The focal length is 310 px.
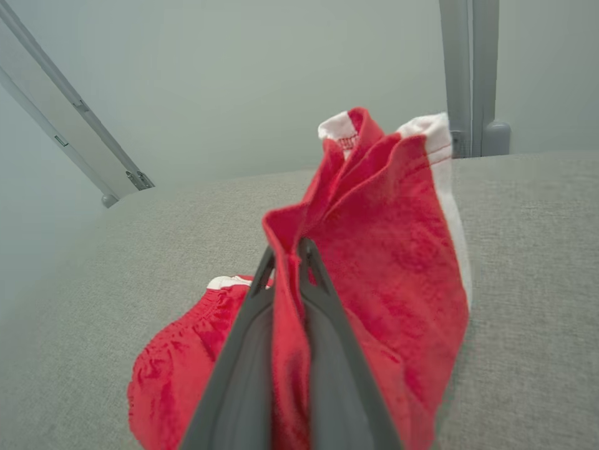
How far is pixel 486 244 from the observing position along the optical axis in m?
0.232

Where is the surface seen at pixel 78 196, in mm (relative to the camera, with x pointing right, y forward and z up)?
(-683, 910, 88)

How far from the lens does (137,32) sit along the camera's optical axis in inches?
25.53

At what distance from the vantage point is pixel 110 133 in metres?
0.962

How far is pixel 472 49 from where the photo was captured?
0.475 meters

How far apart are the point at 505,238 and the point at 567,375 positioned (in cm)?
9.8

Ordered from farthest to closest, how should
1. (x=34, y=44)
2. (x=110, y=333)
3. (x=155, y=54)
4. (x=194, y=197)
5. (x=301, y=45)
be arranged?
(x=34, y=44) > (x=155, y=54) > (x=301, y=45) > (x=194, y=197) > (x=110, y=333)

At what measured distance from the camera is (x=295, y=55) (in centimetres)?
57.2

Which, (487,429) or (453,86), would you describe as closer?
(487,429)

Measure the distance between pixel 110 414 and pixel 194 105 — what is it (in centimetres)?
68.8

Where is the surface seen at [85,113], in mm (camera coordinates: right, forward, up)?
(-671, 915, 350)

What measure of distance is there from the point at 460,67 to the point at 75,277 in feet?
2.182

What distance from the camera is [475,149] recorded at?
0.586 meters

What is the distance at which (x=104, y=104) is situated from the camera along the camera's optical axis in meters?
0.864

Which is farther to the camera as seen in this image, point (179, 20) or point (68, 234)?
point (68, 234)

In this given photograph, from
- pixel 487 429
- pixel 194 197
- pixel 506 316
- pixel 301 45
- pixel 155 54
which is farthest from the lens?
pixel 155 54

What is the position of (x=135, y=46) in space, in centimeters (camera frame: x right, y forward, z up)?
(-37.8, 67.8, 41.1)

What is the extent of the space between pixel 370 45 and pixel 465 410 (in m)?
0.530

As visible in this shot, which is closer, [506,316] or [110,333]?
[506,316]

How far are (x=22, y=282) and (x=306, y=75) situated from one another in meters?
0.895

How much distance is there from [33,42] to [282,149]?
2.490 ft

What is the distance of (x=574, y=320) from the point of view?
17.7 cm

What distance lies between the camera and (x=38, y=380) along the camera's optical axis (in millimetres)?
298
